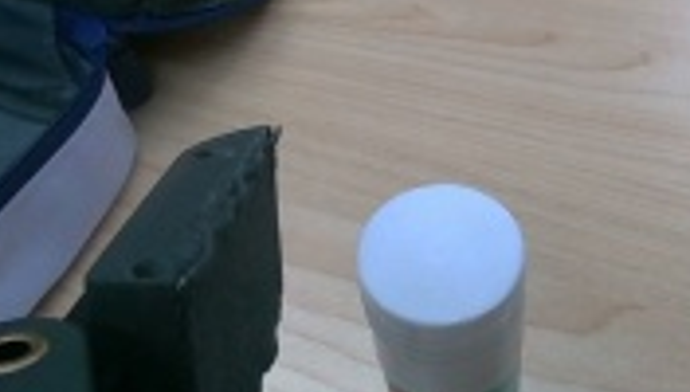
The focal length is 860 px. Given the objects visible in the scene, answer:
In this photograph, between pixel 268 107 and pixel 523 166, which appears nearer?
pixel 523 166

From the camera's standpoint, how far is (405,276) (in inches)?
5.06

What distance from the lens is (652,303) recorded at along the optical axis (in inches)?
8.74

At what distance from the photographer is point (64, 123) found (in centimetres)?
24.3

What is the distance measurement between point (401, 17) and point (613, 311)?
0.448 ft

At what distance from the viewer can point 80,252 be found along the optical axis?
10.26 inches

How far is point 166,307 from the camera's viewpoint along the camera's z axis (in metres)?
0.072

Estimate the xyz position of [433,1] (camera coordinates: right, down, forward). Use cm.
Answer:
(3.3, -7.2, 30.9)

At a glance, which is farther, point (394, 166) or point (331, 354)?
point (394, 166)

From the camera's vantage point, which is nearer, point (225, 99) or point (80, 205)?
point (80, 205)

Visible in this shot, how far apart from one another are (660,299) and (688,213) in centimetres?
3.1

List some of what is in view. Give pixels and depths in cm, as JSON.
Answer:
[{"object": "white glue stick", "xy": [444, 382], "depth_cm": 13.6}]

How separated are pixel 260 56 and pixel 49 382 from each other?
0.246 metres

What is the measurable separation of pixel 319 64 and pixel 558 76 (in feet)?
0.270

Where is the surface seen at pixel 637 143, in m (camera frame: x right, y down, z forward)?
(0.090, -0.016, 0.255)

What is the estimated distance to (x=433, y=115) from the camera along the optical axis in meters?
0.275

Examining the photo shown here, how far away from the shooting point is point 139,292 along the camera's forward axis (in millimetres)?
72

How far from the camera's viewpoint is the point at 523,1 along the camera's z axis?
302 millimetres
